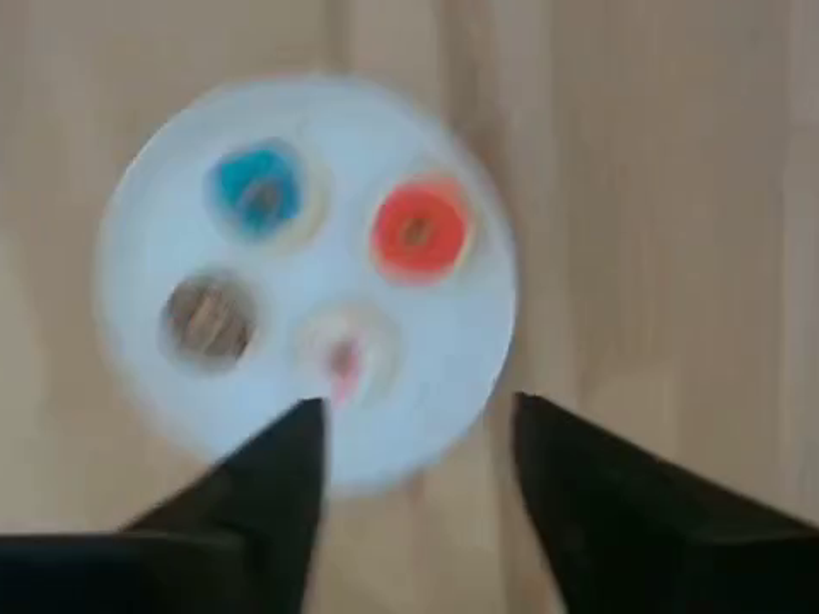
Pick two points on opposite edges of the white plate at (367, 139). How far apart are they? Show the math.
Actual size ≈ 19.6 cm
Opposite edges: (102, 221), (511, 330)
Size in the image = sqrt((511 - 102)^2 + (330 - 221)^2) = 423 px
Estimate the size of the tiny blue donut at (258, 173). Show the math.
Actual size ≈ 4.1 cm
Opposite edges: (251, 147), (264, 238)
Size in the image = sqrt((264 - 251)^2 + (238 - 147)^2) = 92 px
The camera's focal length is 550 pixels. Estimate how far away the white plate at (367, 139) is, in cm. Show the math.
Depth = focal length * actual size / size in the image = 550 * 19.6 / 423 = 25.5 cm
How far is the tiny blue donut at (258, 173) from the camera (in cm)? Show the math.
Depth = focal length * actual size / size in the image = 550 * 4.1 / 92 = 24.5 cm
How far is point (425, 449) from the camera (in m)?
0.275
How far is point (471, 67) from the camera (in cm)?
24.1
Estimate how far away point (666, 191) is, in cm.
24.9
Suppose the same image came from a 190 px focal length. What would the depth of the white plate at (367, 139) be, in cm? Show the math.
Depth = focal length * actual size / size in the image = 190 * 19.6 / 423 = 8.8 cm
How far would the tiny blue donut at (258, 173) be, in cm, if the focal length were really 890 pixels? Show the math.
Depth = focal length * actual size / size in the image = 890 * 4.1 / 92 = 39.7 cm
